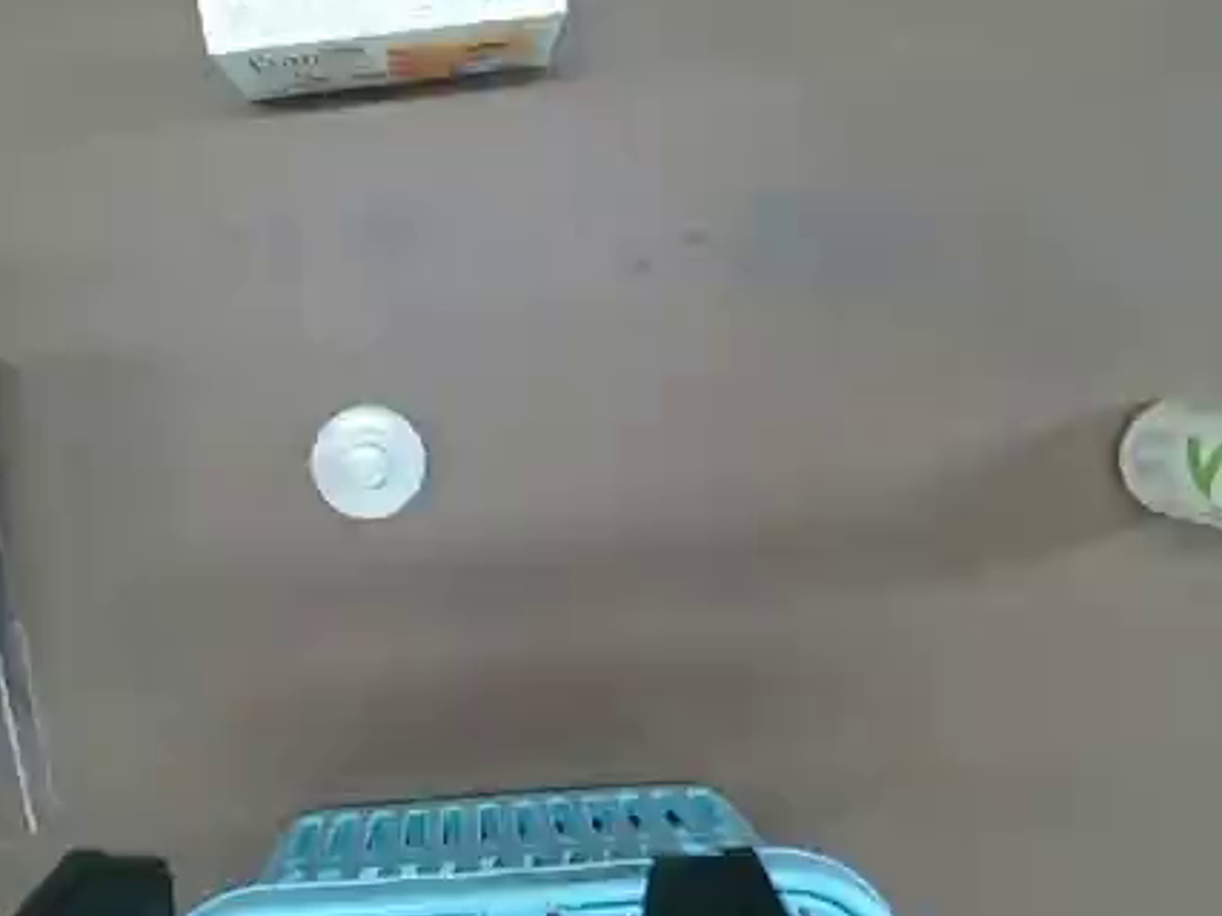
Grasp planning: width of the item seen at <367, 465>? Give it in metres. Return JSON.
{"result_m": 0.062}

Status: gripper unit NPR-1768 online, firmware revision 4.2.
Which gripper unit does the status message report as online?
The status message reports that gripper unit NPR-1768 is online.

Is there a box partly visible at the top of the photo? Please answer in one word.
Yes

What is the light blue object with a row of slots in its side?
It is a basket, seen only in part.

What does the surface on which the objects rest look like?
The objects rest on a plain, greyish-brown flat surface.

